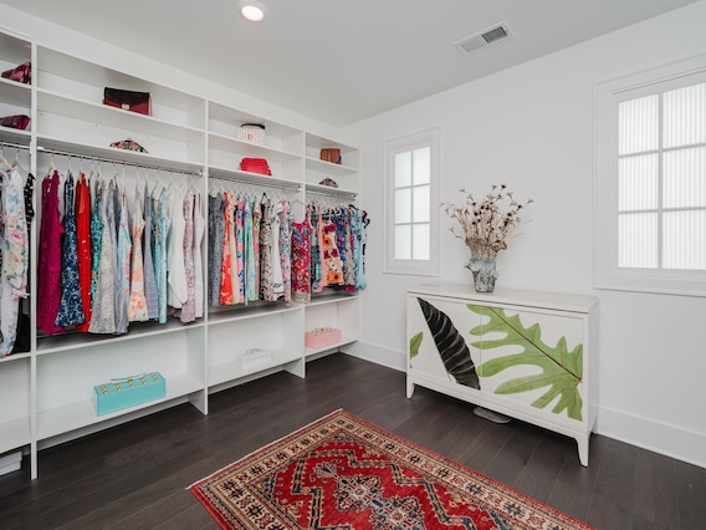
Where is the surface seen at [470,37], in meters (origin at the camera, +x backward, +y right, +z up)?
(-2.20, 0.79, 1.51)

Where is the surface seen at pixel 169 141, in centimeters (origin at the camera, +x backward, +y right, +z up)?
(-261, -143, 96)

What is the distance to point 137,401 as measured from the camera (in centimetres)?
218

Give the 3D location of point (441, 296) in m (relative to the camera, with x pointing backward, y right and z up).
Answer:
(-2.46, 0.66, -0.24)

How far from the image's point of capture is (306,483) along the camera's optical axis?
171 cm

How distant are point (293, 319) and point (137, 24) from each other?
7.97 ft

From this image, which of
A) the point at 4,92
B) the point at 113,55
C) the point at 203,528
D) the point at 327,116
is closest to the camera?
the point at 203,528

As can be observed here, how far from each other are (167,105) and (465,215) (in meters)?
2.47

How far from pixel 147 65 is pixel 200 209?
45.0 inches

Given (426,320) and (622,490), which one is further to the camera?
(426,320)

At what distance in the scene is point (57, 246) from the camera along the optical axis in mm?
1838

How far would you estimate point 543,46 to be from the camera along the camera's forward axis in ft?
7.55

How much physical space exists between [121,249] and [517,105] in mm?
2973

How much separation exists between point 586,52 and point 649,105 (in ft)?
1.82

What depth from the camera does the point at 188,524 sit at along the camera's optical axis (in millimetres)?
1460

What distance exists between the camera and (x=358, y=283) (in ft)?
11.8

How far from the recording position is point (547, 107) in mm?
2417

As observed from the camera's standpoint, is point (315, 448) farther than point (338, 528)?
Yes

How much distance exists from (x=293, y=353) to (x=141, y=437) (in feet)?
4.27

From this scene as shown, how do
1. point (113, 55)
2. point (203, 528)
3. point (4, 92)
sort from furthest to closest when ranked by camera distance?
point (113, 55) > point (4, 92) > point (203, 528)

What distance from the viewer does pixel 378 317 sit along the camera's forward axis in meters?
3.56

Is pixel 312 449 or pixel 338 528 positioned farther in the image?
pixel 312 449

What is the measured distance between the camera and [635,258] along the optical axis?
209 centimetres
